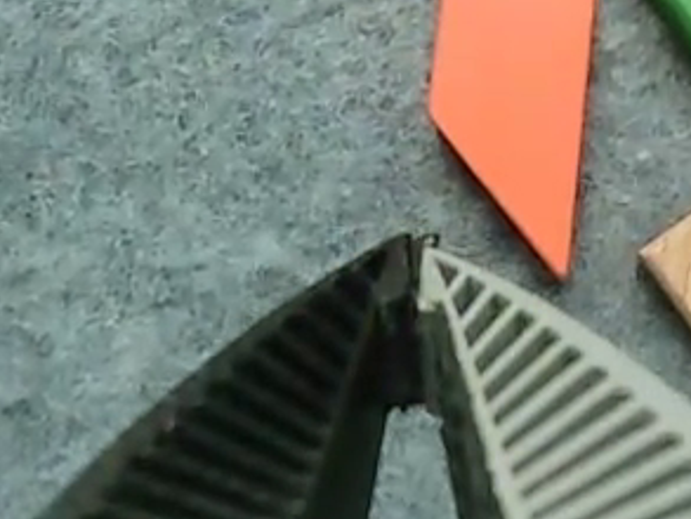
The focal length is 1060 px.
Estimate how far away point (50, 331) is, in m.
0.181
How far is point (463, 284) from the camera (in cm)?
12.0
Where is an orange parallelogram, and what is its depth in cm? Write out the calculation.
Pixel: (510, 69)
Edges: (435, 51), (588, 66)
Apparent size = √((588 - 435)² + (66 - 51)²) = 154 px
Real size ≈ 2.5 cm
Depth = focal length × real size / apparent size = 1060 × 2.5 / 154 = 17.2 cm
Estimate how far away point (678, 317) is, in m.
0.174
